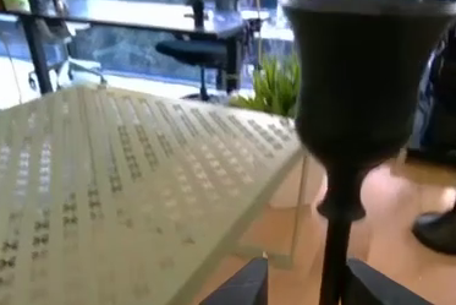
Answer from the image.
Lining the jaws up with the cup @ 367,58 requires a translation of 0.9 centimetres right and 5.6 centimetres up.
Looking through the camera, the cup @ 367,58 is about 7.3 centimetres away.
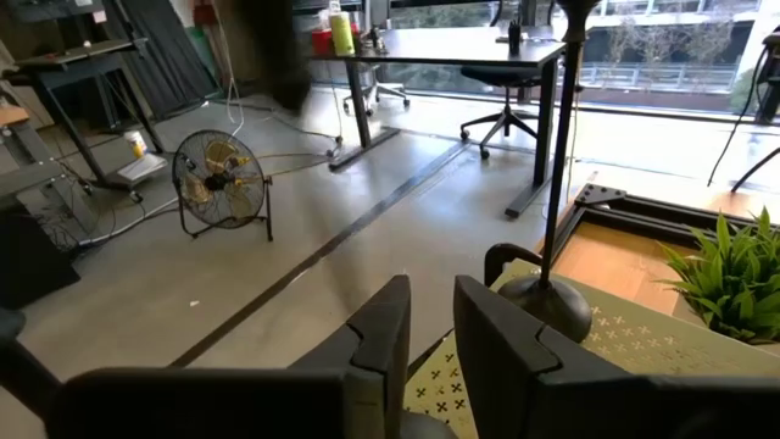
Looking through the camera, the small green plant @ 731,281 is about 31.3 centimetres away.
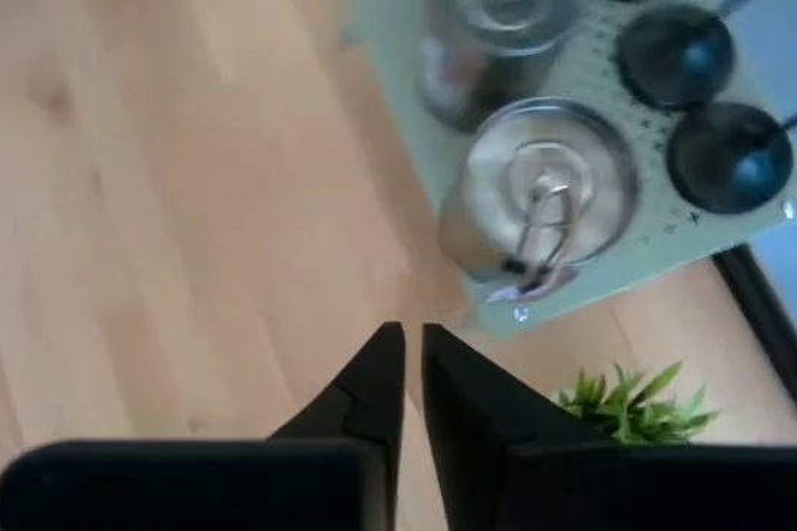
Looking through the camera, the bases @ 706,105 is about 28.1 centimetres away.
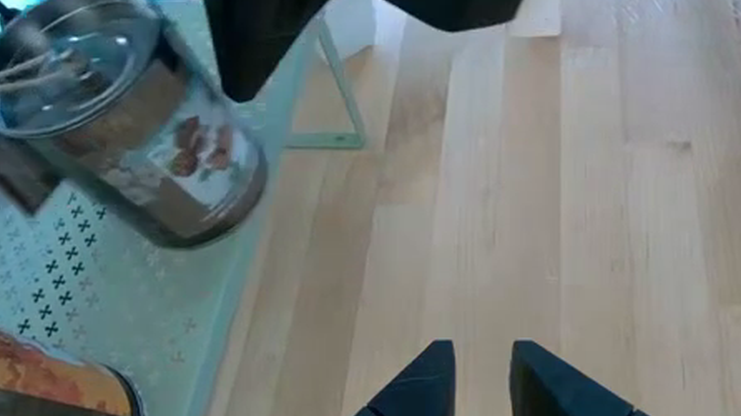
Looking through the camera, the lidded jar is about 19.9 centimetres away.
